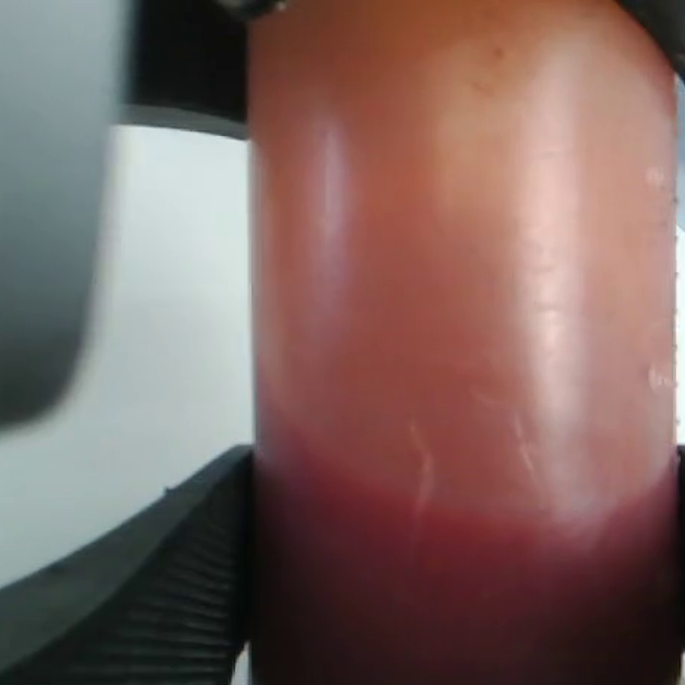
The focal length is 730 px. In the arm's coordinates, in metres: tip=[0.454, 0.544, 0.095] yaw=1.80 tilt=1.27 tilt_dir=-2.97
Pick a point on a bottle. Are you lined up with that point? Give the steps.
Bottle: at (460, 370)
Going straight down, the gripper lands at: (461, 529)
Offset right in the image ≈ -0.010 m
Offset up in the image ≈ -0.009 m, after correcting for the viewing angle (in raw pixels, the point is above the landing spot)
Image right, in the arm's axes = (cos(yaw), sin(yaw)) = (cos(1.80), sin(1.80)) = (-0.227, 0.974)
Image up, in the arm's axes = (-sin(yaw), cos(yaw)) = (-0.974, -0.227)
Move = offset right × image right + offset up × image up = -0.010 × (-0.227, 0.974) + (-0.009) × (-0.974, -0.227) = (0.011, -0.008) m
Target = tip + move = (0.454, 0.544) + (0.011, -0.008) = (0.465, 0.536) m
Length of the move = √(0.011² + (-0.008)²) = 0.014 m
Lined up (within 0.02 m)? 0.014 < 0.02, so yes
